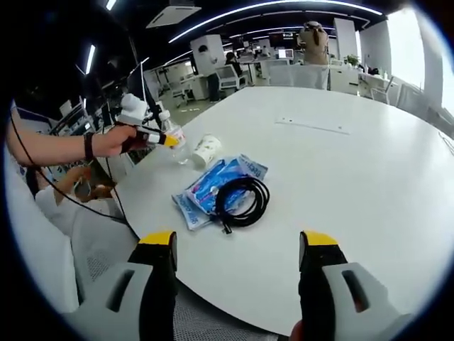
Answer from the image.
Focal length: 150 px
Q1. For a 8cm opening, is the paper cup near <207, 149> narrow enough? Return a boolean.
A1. true

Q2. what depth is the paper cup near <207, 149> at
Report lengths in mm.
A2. 412mm

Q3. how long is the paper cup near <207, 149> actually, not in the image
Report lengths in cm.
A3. 9.7cm

